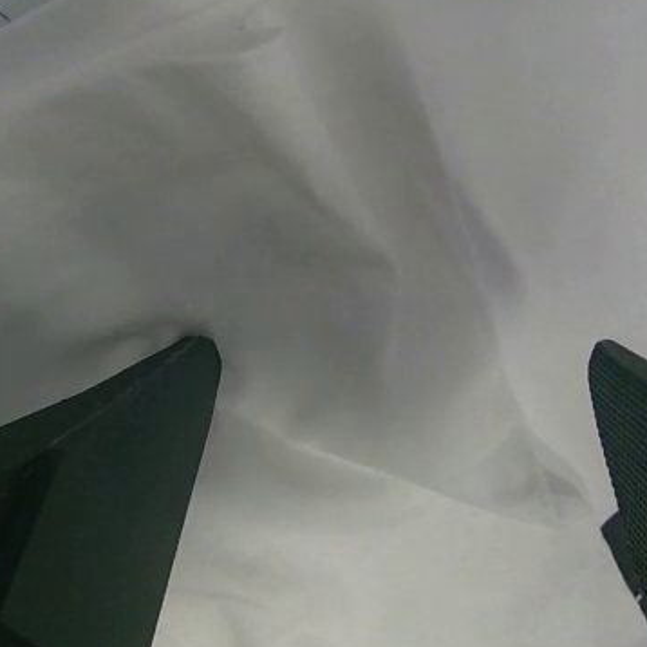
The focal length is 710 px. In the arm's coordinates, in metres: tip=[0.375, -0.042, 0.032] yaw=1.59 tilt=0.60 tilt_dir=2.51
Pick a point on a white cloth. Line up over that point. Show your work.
White cloth: at (494, 102)
Going straight down, the gripper lands at: (368, 322)
Offset right in the picture ≈ 0.029 m
Offset up in the picture ≈ 0.048 m
Picture right, in the arm's axes = (cos(yaw), sin(yaw)) = (cos(1.59), sin(1.59)) = (-0.019, 1.000)
Picture up, in the arm's axes = (-sin(yaw), cos(yaw)) = (-1.000, -0.019)
Move = offset right × picture right + offset up × picture up = 0.029 × (-0.019, 1.000) + 0.048 × (-1.000, -0.019) = (-0.049, 0.028) m
Goal = tip + move = (0.375, -0.042) + (-0.049, 0.028) = (0.326, -0.014) m
Distance to move = √((-0.049)² + 0.028²) = 0.056 m
Lined up before moving (within 0.02 m)? 0.056 ≥ 0.02, so no
